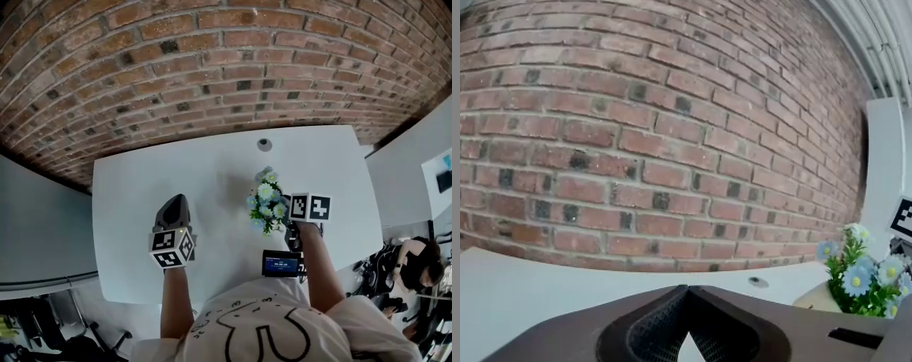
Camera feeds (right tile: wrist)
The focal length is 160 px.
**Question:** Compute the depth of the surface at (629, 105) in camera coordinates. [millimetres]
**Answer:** about 332 mm

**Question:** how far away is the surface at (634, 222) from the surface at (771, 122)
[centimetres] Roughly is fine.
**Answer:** about 50 cm

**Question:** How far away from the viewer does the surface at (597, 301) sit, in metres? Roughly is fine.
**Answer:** about 0.20 m

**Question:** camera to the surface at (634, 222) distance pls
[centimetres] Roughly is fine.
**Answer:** about 34 cm

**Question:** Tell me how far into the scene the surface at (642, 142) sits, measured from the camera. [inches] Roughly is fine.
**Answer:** about 14 in

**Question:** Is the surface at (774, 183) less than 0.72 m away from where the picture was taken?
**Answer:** yep

